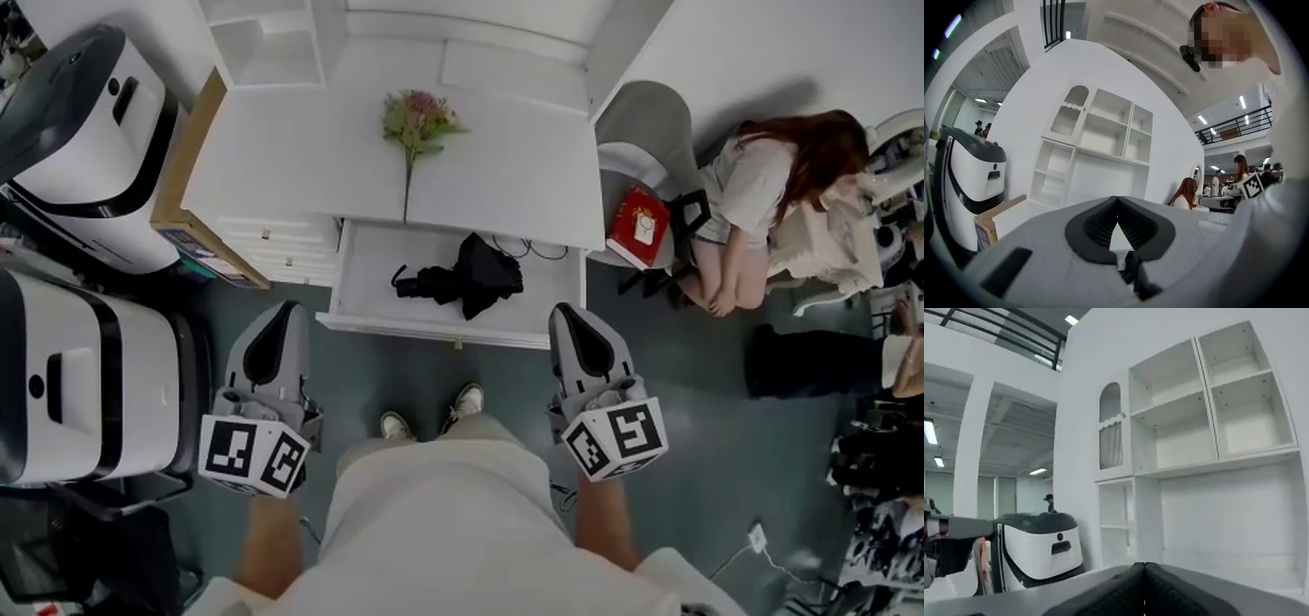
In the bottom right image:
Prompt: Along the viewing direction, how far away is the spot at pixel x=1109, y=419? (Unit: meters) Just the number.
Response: 1.029

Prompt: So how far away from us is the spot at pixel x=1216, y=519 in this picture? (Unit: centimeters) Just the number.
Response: 76.3

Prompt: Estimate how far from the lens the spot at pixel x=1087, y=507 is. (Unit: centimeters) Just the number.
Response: 146.5

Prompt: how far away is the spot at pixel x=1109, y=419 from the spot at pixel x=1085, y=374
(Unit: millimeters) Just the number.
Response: 1129

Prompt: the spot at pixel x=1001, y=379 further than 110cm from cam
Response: Yes

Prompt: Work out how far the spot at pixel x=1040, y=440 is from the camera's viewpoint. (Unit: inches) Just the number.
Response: 149.3

